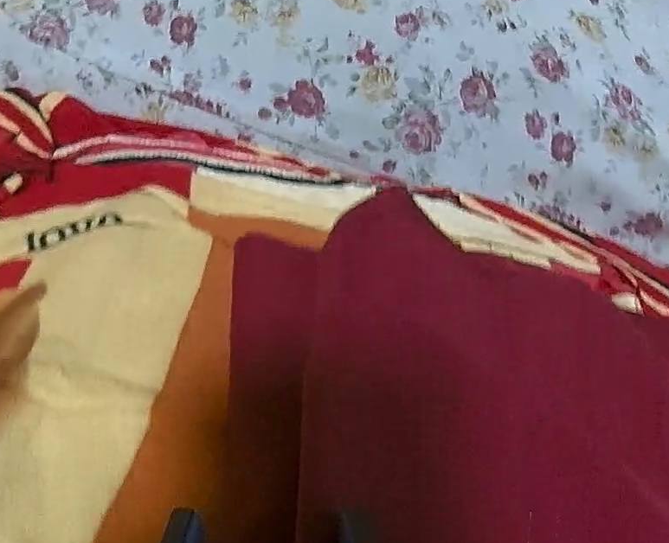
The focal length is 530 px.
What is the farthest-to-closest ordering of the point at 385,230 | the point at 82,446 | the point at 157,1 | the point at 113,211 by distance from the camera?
the point at 157,1 → the point at 113,211 → the point at 385,230 → the point at 82,446

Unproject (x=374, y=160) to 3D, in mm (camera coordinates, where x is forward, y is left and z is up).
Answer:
(350, -27, 75)

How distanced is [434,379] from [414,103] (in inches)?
9.15

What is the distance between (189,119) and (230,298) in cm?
16.8

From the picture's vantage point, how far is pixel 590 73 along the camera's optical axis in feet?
1.085

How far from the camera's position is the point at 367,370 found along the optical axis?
15.2cm

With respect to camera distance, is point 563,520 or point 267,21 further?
point 267,21

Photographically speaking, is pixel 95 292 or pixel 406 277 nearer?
pixel 406 277

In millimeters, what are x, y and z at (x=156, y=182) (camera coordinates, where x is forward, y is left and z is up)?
(302, 103, 56)

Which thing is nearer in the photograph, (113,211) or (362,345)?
(362,345)

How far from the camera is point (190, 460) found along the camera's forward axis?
6.46 inches

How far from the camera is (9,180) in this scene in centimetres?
28.7

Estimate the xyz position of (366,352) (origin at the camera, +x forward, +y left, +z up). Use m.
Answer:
(0.157, -0.010, -0.024)

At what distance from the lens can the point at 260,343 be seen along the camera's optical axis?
0.640 feet

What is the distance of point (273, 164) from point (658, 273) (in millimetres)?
292

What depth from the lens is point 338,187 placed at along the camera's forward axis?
1.094ft

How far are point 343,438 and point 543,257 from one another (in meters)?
0.242

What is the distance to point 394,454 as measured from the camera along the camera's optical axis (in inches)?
5.25

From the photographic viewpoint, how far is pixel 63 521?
5.32 inches

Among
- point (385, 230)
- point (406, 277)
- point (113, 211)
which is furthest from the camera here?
point (113, 211)

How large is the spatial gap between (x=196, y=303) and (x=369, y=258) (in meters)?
0.081

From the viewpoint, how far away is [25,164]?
0.977ft

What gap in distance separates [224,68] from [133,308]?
19.2 centimetres
